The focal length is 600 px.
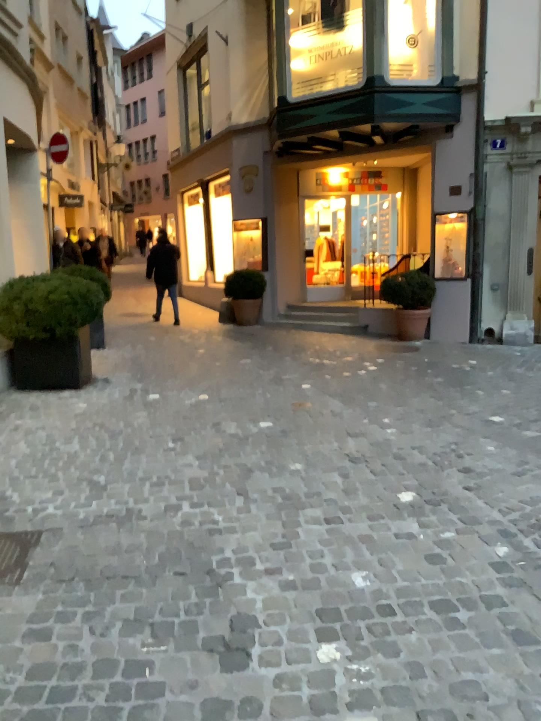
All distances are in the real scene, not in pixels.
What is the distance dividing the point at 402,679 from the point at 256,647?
48 cm

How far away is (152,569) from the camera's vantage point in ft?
8.27

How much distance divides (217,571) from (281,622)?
43 cm

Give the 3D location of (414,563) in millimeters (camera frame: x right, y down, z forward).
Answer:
(614, 893, 2547)

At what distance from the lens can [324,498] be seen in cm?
325

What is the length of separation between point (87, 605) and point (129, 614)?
18 cm

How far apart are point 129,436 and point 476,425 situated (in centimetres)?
258

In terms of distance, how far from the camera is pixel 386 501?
10.5 feet

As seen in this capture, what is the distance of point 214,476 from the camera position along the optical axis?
3580mm

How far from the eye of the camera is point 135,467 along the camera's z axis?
3695mm

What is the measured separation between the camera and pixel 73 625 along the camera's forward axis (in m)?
2.14

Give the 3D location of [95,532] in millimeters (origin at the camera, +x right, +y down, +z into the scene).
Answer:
(-823, 853, 2852)

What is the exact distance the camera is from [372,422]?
4660 millimetres

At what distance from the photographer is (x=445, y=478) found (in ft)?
11.5

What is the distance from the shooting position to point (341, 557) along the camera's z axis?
2.61 m

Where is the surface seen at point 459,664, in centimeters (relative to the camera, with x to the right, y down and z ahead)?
(61, 100, 192)
